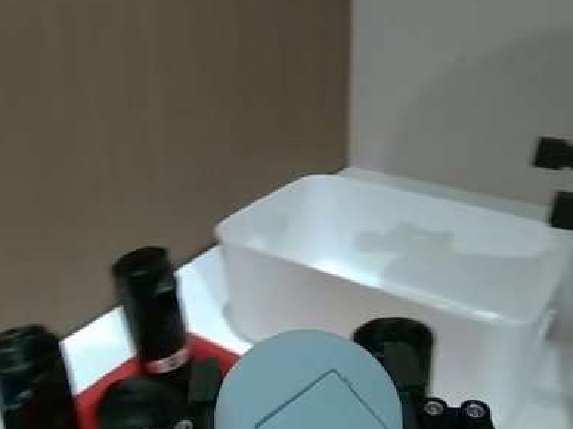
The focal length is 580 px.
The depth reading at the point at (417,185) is 95.5 centimeters.
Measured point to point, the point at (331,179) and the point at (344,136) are 34.6 centimeters apart.
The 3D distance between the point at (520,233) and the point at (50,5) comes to 49.6 centimeters.
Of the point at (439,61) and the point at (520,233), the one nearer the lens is the point at (520,233).
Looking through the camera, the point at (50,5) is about 49.6 centimeters away.
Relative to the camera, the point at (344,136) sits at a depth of 100.7 centimeters.
